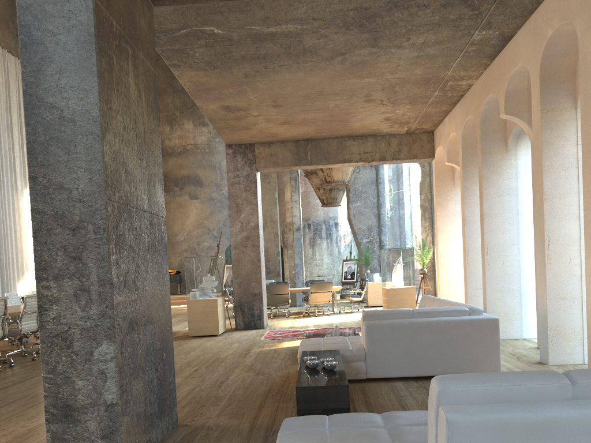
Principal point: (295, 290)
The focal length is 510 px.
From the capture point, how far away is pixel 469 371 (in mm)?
5114

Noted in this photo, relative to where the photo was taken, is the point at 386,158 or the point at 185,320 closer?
the point at 386,158

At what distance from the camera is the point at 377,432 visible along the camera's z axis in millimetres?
2462

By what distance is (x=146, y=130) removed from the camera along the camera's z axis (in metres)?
3.61

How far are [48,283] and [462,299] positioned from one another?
897 centimetres

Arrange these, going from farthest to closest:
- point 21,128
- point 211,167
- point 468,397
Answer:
point 211,167 → point 21,128 → point 468,397

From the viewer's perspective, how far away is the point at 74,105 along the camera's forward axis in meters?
2.84

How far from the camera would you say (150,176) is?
364 cm

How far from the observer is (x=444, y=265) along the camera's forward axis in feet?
34.2

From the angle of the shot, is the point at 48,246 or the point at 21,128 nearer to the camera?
the point at 48,246

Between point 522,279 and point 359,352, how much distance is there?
26877mm

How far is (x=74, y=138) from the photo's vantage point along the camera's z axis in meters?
2.85

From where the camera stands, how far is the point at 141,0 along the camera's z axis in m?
3.64

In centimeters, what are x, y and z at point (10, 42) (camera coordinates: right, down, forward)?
(-941, -816, 1675)

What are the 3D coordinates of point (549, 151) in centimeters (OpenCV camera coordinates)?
(275, -150, 549)

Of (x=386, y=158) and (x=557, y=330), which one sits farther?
(x=386, y=158)

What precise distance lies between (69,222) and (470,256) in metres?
7.02

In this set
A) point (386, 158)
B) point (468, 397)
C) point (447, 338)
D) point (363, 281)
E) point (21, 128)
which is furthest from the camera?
point (21, 128)

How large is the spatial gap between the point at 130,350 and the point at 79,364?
0.31 meters

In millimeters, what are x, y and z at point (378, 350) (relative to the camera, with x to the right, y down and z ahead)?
(846, 619, 5144)

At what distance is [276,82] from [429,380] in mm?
4651

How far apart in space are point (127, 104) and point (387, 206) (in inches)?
2108

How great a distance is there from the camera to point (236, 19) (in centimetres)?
535
